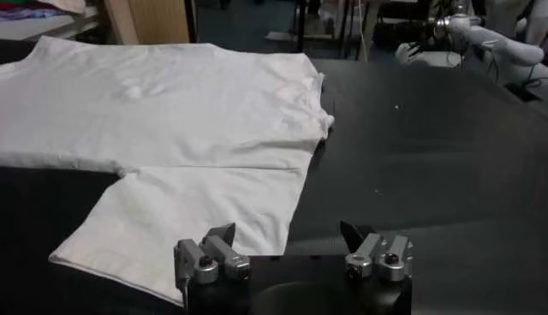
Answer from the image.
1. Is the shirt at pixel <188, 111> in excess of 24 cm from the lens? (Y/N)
Y
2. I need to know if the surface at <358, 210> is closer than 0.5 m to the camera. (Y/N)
Y
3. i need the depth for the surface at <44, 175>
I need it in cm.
From where the picture was taken, the surface at <44, 175> is about 32.3 cm away.
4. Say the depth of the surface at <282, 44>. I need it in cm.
Along the camera's viewing axis, the surface at <282, 44> is 334.2 cm out.
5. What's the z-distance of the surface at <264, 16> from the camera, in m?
From where the picture was taken, the surface at <264, 16> is about 4.350 m away.
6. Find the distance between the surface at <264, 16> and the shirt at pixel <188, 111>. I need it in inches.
The direct distance between the surface at <264, 16> and the shirt at pixel <188, 111> works out to 176.2 in.
